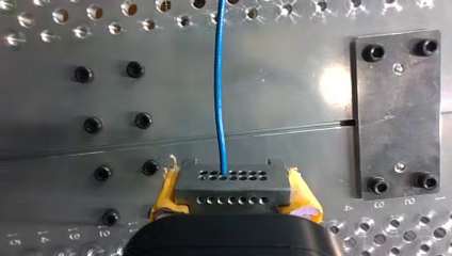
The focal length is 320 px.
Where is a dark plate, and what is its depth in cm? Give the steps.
Pixel: (398, 114)
Edge pixels: (397, 33), (397, 196)
Span in the image = 196 − 33 = 163 px
Actual span ≈ 9.9 cm
Depth = focal length × actual span / span in the image = 320 × 9.9 / 163 = 19.4 cm
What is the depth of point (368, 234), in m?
0.212
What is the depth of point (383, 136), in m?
0.197
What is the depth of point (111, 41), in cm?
18.9
